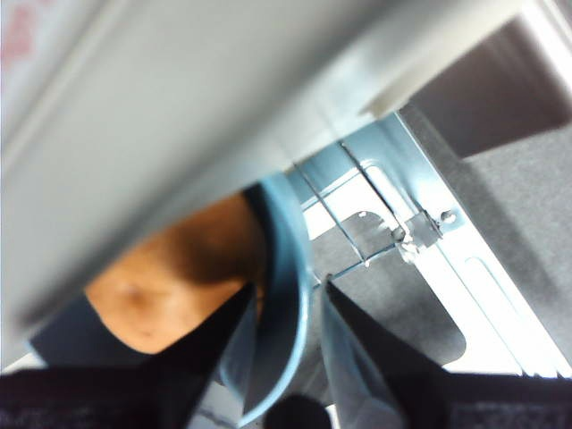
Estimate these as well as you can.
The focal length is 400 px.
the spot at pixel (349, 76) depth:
78 millimetres.
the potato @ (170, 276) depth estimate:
134 millimetres.
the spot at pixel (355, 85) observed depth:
79 millimetres.
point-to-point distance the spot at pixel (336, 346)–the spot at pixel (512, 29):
83 millimetres.
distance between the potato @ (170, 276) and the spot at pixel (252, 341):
38 millimetres.
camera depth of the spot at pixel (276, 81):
80 millimetres.
